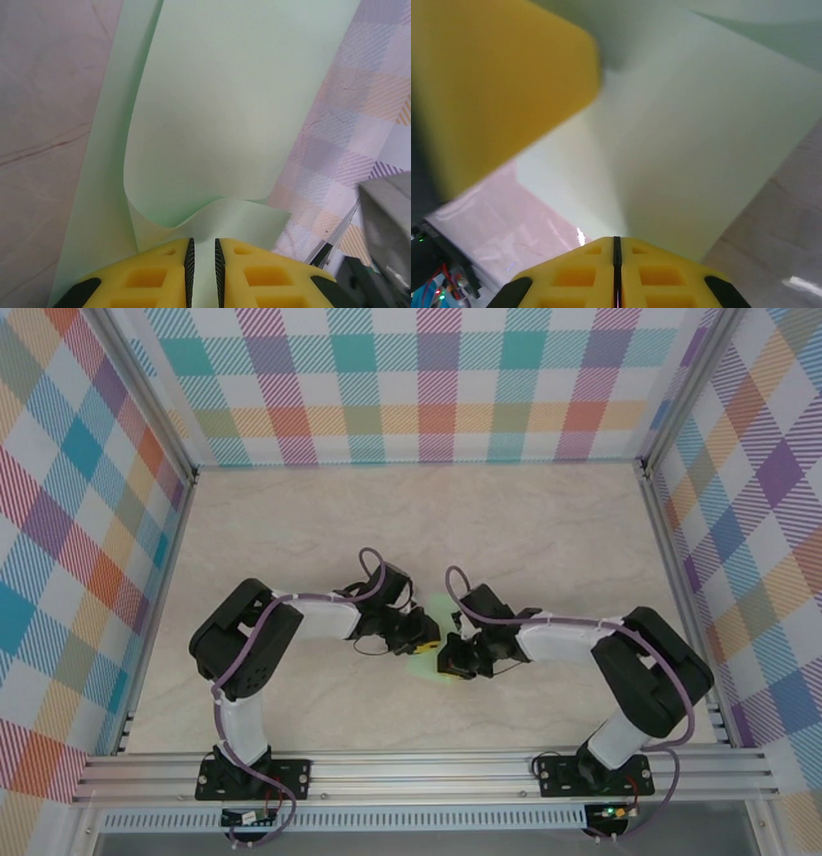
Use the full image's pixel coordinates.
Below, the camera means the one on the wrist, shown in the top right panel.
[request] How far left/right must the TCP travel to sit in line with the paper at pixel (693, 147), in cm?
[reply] 1.9 right
